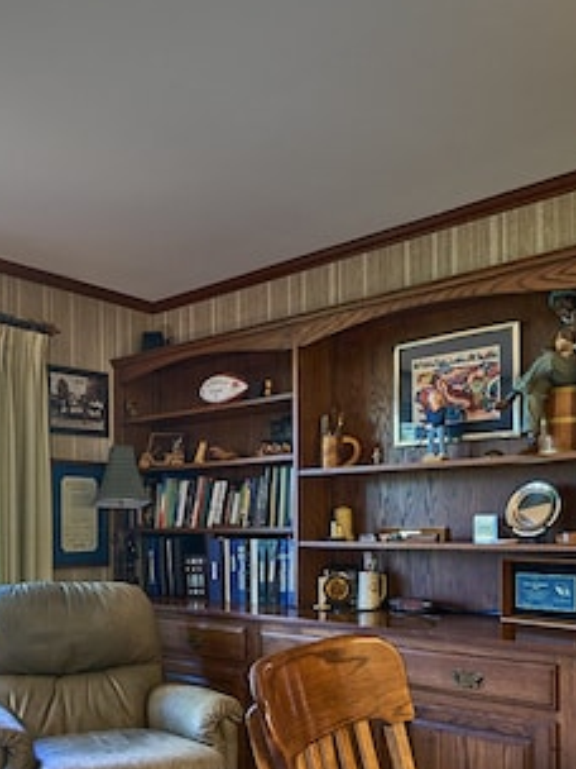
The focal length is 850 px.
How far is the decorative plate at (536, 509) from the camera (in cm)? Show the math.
Edge pixels: (503, 510), (562, 510)
Physical size ≈ 21.5 cm
Apparent size = 562 - 503 = 59 px
Distance from the camera = focal length × physical size / apparent size = 850 × 21.5 / 59 = 309.7 cm
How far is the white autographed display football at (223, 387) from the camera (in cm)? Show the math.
Edge pixels: (198, 391), (248, 385)
Physical size ≈ 25.5 cm
Apparent size = √((248 - 198)² + (391 - 385)²) = 50 px
Distance from the camera = focal length × physical size / apparent size = 850 × 25.5 / 50 = 433.5 cm
